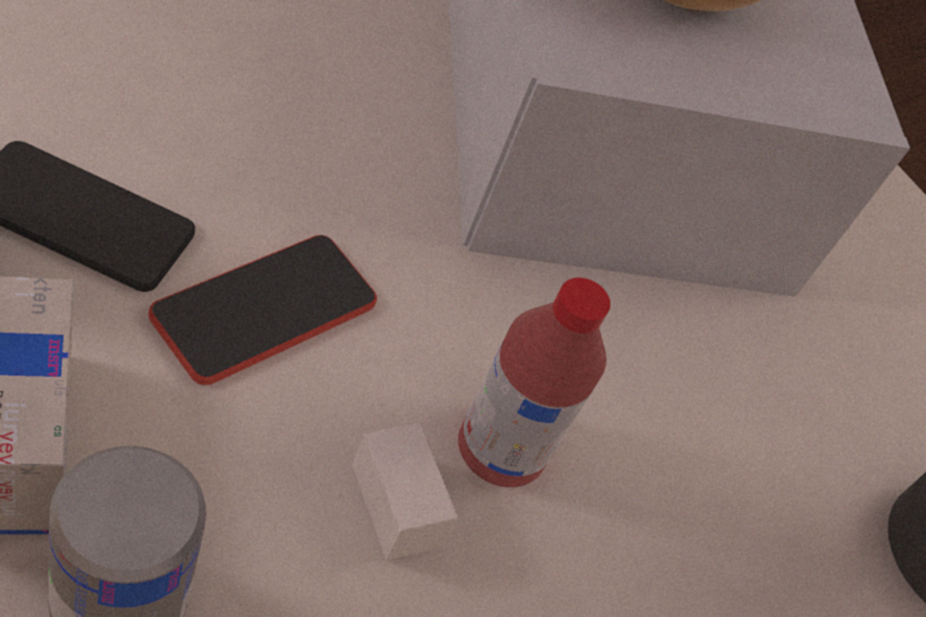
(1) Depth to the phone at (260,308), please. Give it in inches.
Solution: Approx. 32.2 inches.
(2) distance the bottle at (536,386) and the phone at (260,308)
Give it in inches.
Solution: Approx. 8.3 inches.
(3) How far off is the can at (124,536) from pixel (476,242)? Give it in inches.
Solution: Approx. 15.3 inches.
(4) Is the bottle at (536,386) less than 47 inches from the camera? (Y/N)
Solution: Y.
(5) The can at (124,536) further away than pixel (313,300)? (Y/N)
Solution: N.
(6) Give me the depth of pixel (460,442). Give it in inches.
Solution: Approx. 31.5 inches.
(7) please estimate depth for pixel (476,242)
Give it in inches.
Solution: Approx. 35.5 inches.
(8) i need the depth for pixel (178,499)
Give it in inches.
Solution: Approx. 24.0 inches.
